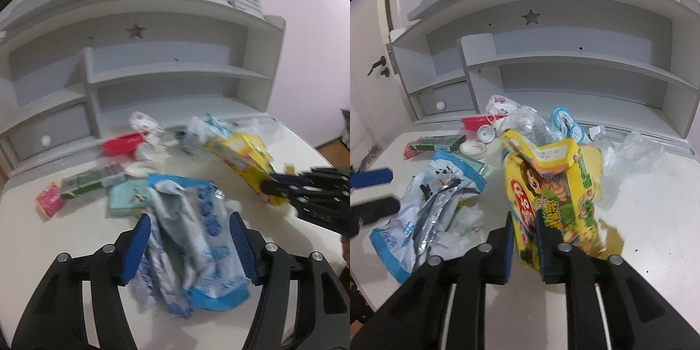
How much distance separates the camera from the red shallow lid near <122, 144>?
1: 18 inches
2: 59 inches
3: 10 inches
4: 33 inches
3
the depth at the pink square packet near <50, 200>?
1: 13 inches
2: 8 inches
2
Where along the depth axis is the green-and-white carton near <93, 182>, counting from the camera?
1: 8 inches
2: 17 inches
1
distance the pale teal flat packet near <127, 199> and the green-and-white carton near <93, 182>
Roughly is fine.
2 inches.
